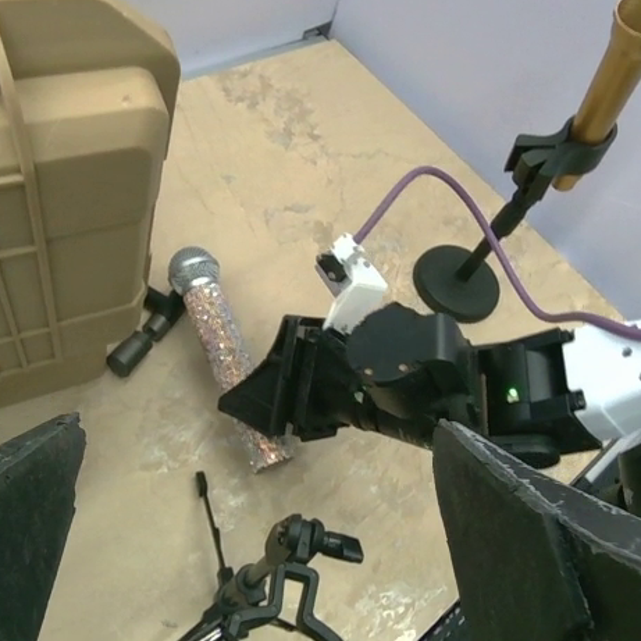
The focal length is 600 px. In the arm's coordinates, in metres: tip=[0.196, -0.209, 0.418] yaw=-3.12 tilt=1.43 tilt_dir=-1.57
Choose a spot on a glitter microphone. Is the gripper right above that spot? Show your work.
Glitter microphone: at (193, 270)
Where the gripper would land: (174, 632)
Error right in the picture ≈ -0.019 m, after correcting for the viewing angle (in raw pixels, the point is right of the landing spot)
Error up in the picture ≈ 0.306 m
Picture right, in the arm's axes = (cos(yaw), sin(yaw)) = (cos(-3.12), sin(-3.12)) = (-1.000, -0.022)
Picture up, in the arm's axes = (-sin(yaw), cos(yaw)) = (0.022, -1.000)
Move = error right × picture right + error up × picture up = -0.019 × (-1.000, -0.022) + 0.306 × (0.022, -1.000) = (0.026, -0.306) m
Target = tip + move = (0.196, -0.209) + (0.026, -0.306) = (0.222, -0.515) m
Distance to move = √(0.026² + (-0.306)²) = 0.307 m
Lined up (within 0.02 m)? 0.307 ≥ 0.02, so no
